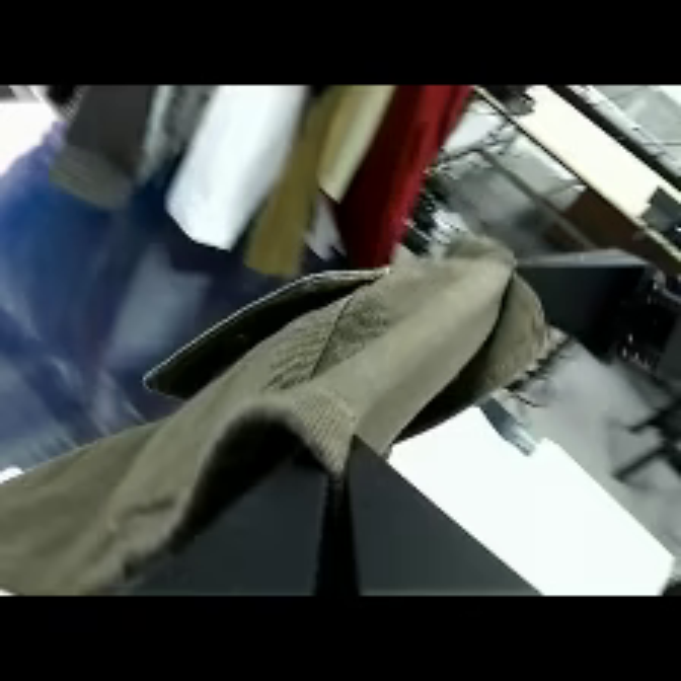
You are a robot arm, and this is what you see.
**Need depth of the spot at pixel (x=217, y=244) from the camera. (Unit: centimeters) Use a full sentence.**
Along the camera's viewing axis, the spot at pixel (x=217, y=244) is 117.8 centimeters out.

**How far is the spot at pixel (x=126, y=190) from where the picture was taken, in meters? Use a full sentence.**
The z-distance from the camera to the spot at pixel (x=126, y=190) is 1.190 meters.

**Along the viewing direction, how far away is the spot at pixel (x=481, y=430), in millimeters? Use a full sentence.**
Seen from the camera, the spot at pixel (x=481, y=430) lies at a depth of 1089 millimeters.

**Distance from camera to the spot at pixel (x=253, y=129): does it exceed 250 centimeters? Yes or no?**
No.

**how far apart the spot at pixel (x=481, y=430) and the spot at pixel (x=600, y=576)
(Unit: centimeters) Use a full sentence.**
The 3D distance between the spot at pixel (x=481, y=430) and the spot at pixel (x=600, y=576) comes to 25.4 centimeters.

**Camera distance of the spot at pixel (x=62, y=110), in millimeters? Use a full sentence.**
The spot at pixel (x=62, y=110) lies at roughly 1220 millimeters from the camera.

